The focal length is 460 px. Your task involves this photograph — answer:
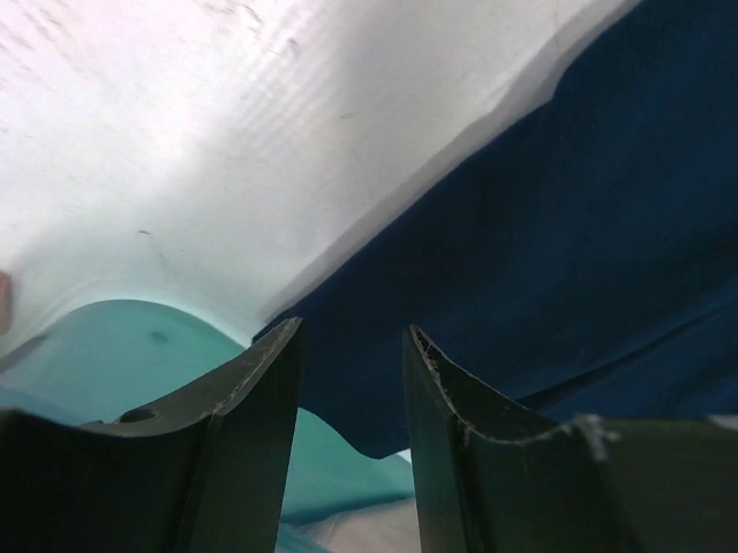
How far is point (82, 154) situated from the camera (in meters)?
0.16

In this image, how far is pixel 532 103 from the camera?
13.1 centimetres

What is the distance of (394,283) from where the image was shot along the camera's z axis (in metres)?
0.17

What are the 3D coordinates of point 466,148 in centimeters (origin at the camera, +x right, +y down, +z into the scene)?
(3.2, -4.1, 14.1)

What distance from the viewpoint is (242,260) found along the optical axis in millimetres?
177

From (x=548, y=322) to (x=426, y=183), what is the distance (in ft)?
0.23

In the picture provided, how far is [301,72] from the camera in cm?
13.4

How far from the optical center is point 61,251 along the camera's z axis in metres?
0.18

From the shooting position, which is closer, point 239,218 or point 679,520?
point 679,520

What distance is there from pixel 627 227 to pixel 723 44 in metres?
0.05

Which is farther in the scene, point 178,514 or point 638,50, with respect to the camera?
point 638,50

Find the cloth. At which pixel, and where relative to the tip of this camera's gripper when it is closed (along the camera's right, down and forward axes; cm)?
(554, 230), offset (6.6, -3.3, -0.3)

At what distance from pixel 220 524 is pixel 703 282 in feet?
0.53

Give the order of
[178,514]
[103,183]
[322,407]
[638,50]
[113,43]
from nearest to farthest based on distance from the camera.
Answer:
[178,514], [638,50], [113,43], [103,183], [322,407]

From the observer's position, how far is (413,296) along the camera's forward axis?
6.96 inches

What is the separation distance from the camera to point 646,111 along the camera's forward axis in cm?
12.2

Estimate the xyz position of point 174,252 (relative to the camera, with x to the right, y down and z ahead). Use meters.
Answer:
(-0.075, -0.011, 0.178)

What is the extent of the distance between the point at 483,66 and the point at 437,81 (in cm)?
1.3
